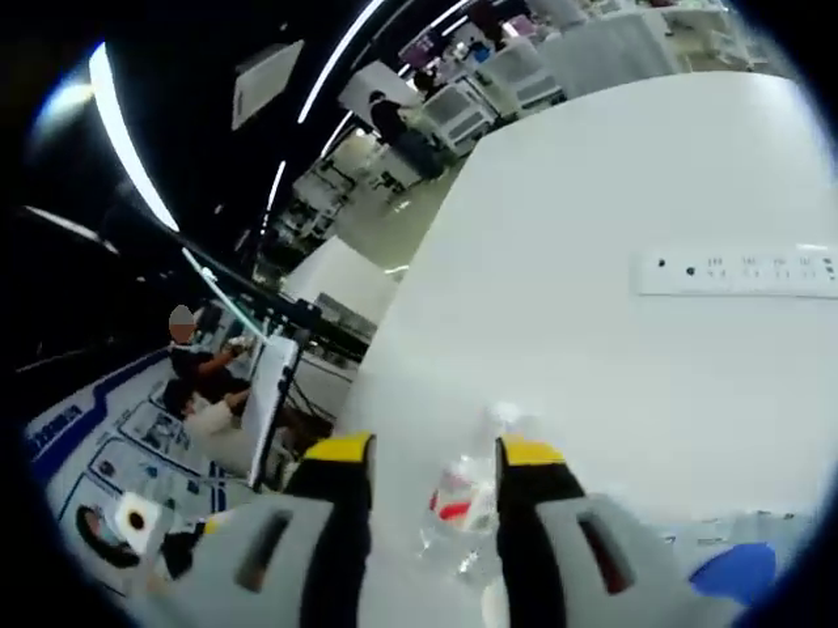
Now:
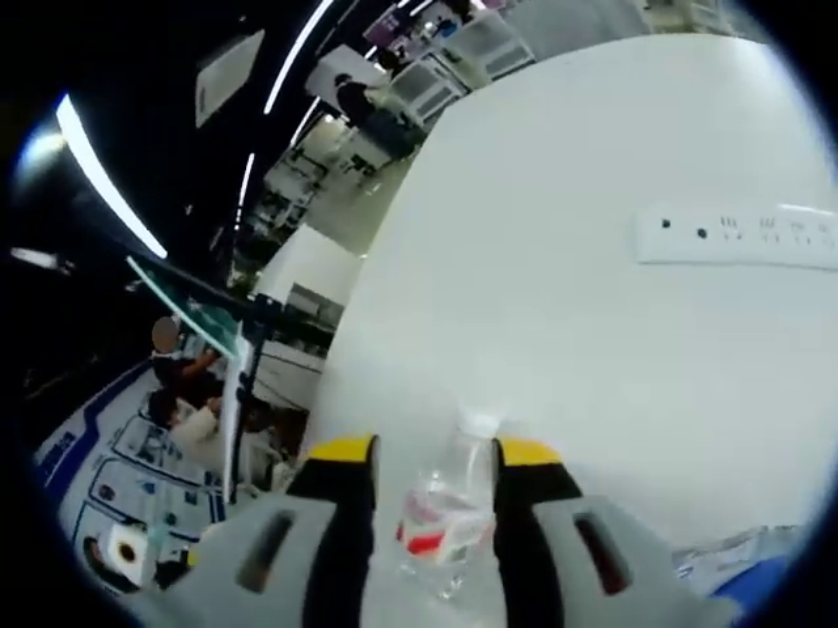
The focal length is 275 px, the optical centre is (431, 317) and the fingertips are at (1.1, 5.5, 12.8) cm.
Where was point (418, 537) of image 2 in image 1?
[449, 505]
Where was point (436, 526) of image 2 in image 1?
[465, 495]
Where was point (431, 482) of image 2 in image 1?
[462, 461]
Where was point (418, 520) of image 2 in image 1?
[450, 490]
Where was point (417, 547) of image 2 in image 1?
[448, 513]
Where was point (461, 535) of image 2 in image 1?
[485, 505]
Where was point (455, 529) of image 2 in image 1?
[480, 498]
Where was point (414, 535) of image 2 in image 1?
[445, 504]
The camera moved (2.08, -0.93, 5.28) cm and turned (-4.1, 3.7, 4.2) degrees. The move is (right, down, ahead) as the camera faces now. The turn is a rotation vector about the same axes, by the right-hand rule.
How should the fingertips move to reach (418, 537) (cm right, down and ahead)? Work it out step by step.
In image 1: (449, 505)
Lens distortion: too large to triangulate
Estimated depth ≈ 13.8 cm
Right of the camera ≈ -0.8 cm
Down from the camera ≈ 14.5 cm
From the fingertips = (right, down, depth) - fingertips = (-0.8, 14.5, 13.8) - (1.1, 5.5, 12.8) = (-1.9, 9.0, 1.0) cm
Would closing now pinch that exact spot? no
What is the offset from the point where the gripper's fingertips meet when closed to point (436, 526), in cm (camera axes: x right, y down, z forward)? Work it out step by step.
In image 1: (465, 495)
Lens distortion: too large to triangulate
Estimated depth ≈ 13.6 cm
Right of the camera ≈ 0.3 cm
Down from the camera ≈ 13.2 cm
From the fingertips = (right, down, depth) - fingertips = (0.3, 13.2, 13.6) - (1.1, 5.5, 12.8) = (-0.8, 7.7, 0.8) cm
Would closing now pinch that exact spot? no
